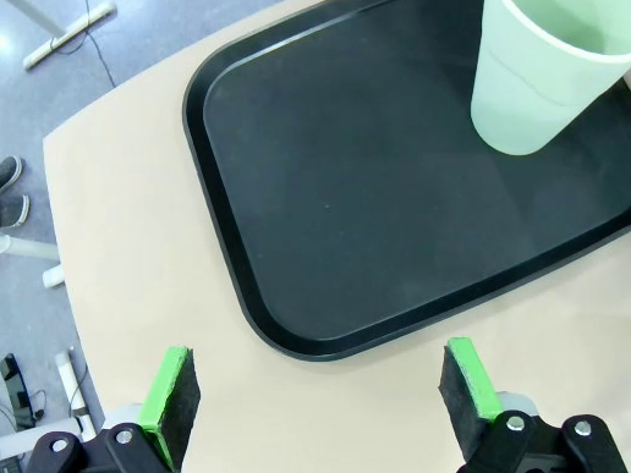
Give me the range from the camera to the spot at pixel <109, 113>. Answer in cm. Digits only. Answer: 37.7
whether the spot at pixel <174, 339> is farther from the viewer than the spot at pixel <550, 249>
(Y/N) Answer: Y.
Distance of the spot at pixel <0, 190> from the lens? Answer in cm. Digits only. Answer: 149.3
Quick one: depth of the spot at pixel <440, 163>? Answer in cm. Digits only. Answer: 31.0
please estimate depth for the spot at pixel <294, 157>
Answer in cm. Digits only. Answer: 33.1
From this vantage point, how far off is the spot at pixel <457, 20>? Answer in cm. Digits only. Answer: 32.4
